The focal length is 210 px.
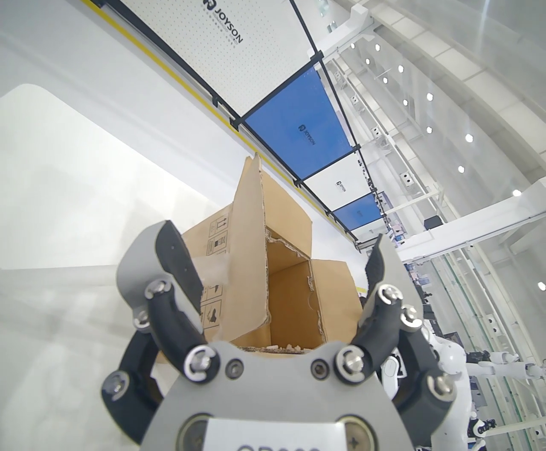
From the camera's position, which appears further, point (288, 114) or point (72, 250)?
point (288, 114)

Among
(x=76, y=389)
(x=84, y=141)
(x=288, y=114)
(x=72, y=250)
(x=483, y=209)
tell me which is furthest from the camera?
(x=483, y=209)

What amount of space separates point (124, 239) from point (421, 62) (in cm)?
1131.9

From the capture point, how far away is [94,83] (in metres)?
1.03

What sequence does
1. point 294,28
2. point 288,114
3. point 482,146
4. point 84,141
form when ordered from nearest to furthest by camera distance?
point 84,141 < point 294,28 < point 288,114 < point 482,146

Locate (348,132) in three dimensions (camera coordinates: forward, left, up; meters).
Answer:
(2.837, -0.984, 1.311)

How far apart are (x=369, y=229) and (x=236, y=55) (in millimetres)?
5180

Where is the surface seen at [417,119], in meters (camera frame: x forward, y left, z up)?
(7.873, -5.559, 4.233)

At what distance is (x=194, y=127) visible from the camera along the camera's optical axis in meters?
1.69

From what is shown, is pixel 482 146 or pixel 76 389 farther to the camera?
pixel 482 146

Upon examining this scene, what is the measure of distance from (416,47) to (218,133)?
9.99 meters

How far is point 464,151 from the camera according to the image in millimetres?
6827

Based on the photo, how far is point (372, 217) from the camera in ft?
16.70

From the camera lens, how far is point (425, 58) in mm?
7238

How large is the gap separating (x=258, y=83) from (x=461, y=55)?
29.908ft

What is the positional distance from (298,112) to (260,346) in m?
2.49

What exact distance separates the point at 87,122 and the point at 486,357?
104.80 inches

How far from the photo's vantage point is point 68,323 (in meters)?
0.24

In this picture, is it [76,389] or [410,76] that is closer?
[76,389]

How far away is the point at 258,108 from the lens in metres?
2.25

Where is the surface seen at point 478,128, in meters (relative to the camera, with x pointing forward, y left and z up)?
(6.432, -6.831, 3.330)

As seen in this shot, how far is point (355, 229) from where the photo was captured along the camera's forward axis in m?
5.59

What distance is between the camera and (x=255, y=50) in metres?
1.75
